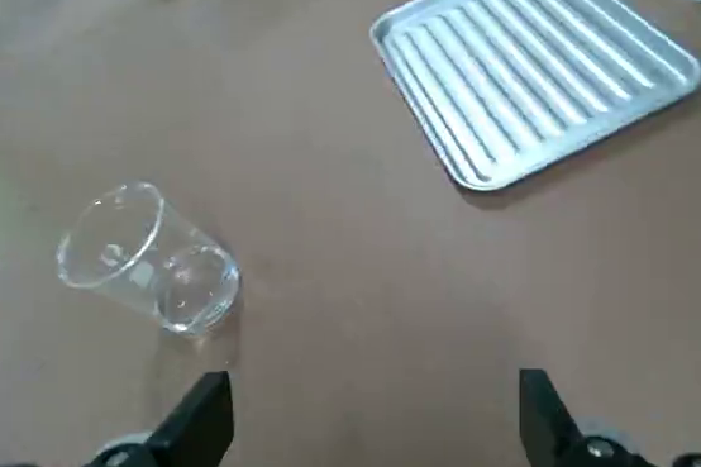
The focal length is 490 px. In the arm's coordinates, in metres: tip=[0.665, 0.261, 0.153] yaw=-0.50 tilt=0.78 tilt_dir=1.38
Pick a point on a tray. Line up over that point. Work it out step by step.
Tray: pixel (519, 65)
Where the gripper would land: (469, 446)
Error right in the image ≈ 0.067 m
Error up in the image ≈ 0.288 m
Image right, in the arm's axes = (cos(yaw), sin(yaw)) = (cos(-0.50), sin(-0.50)) = (0.878, -0.479)
Image up, in the arm's axes = (-sin(yaw), cos(yaw)) = (0.479, 0.878)
Move = error right × image right + error up × image up = 0.067 × (0.878, -0.479) + 0.288 × (0.479, 0.878) = (0.197, 0.221) m
New position = tip + move = (0.665, 0.261) + (0.197, 0.221) = (0.862, 0.482) m
Distance to move = √(0.197² + 0.221²) = 0.296 m
Already lined up (within 0.02 m)? 0.296 ≥ 0.02, so no
